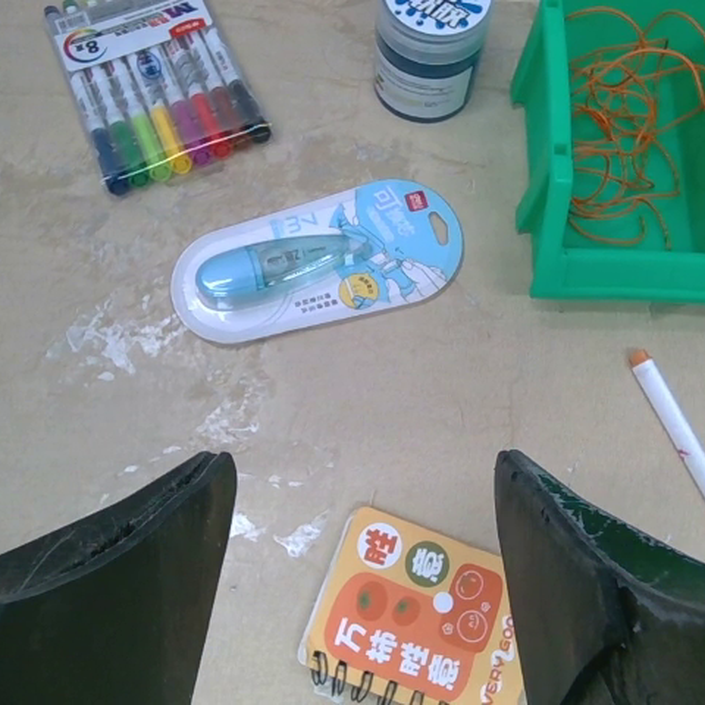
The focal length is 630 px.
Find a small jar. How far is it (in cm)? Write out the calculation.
Pixel: (431, 30)
Edges: (378, 59), (478, 62)
Apparent span = √((478 - 378)² + (62 - 59)²) = 100 px
Physical span ≈ 5.7 cm
Distance = focal length · physical span / apparent span = 630 · 5.7 / 100 = 35.9 cm
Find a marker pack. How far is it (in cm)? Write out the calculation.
Pixel: (168, 106)
Edges: (77, 105), (229, 50)
Apparent span = √((229 - 77)² + (105 - 50)²) = 162 px
Physical span ≈ 9.7 cm
Distance = focal length · physical span / apparent span = 630 · 9.7 / 162 = 37.7 cm
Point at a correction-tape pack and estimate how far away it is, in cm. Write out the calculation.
Pixel: (348, 256)
Edges: (172, 298), (458, 226)
Apparent span = √((458 - 172)² + (298 - 226)²) = 295 px
Physical span ≈ 16.9 cm
Distance = focal length · physical span / apparent span = 630 · 16.9 / 295 = 36.1 cm
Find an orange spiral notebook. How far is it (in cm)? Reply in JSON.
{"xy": [410, 635], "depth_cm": 30.2}
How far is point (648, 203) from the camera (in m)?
0.381
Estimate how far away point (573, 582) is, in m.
0.086
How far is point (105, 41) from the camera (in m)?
0.384
